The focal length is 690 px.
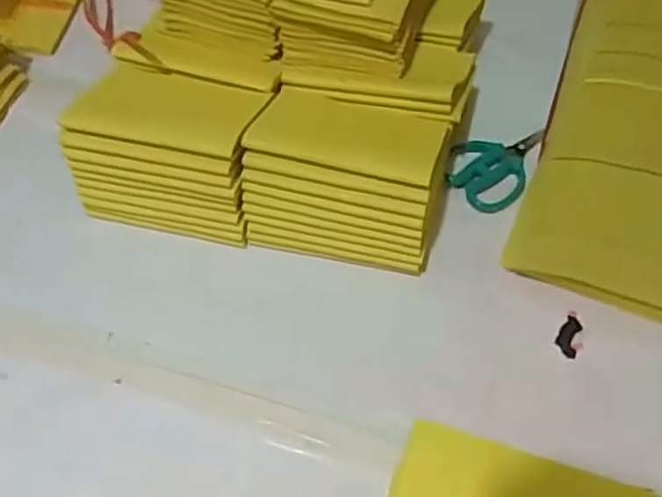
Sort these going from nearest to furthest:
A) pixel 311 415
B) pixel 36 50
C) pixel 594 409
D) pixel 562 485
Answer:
pixel 562 485, pixel 594 409, pixel 311 415, pixel 36 50

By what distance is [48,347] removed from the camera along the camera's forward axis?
0.577 meters

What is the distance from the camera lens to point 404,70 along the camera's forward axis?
664mm

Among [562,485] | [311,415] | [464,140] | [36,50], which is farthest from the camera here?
[36,50]

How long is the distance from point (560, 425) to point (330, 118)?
0.333 metres

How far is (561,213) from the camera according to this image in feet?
1.959

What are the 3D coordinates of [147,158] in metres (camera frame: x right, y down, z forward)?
(-0.170, -0.084, 0.646)

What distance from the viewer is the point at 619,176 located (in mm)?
583

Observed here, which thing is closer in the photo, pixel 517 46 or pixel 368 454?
pixel 368 454

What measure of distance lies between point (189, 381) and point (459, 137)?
1.186 feet

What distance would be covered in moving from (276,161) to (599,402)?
1.068 feet

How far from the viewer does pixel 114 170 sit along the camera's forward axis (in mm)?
634

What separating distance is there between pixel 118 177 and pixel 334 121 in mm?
206

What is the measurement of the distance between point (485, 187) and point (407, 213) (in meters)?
0.140

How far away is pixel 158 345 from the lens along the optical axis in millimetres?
602

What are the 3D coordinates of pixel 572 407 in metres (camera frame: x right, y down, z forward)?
(0.190, 0.126, 0.549)

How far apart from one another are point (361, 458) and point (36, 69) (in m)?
0.554

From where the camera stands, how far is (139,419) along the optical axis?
1.927 feet

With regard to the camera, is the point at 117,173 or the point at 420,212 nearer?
the point at 420,212

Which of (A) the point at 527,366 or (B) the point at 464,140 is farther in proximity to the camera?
(B) the point at 464,140

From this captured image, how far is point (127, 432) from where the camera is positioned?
58.1 centimetres

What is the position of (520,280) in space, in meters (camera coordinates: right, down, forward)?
(0.167, 0.028, 0.612)

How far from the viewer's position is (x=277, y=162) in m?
0.583
